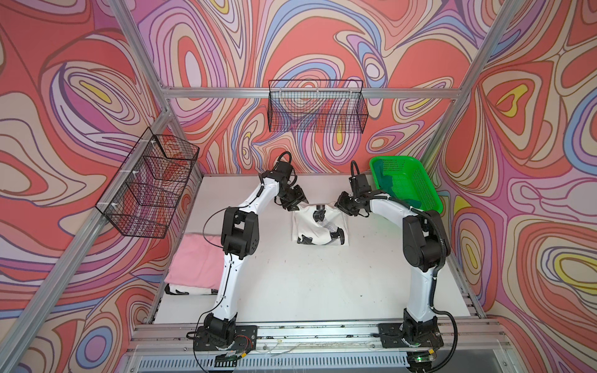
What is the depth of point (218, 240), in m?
0.64
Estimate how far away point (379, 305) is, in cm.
82.9
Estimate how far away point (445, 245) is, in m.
0.56
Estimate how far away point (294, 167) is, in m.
1.26
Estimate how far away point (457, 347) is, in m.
0.70
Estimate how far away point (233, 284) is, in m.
0.64
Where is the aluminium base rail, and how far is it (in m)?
(332, 340), 0.743 m
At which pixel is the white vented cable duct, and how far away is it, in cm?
(387, 361), 70.8 cm
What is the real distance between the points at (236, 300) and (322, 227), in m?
0.47
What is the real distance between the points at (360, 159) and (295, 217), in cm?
47.8
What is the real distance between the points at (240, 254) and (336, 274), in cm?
42.7
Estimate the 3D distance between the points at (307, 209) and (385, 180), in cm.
48.3
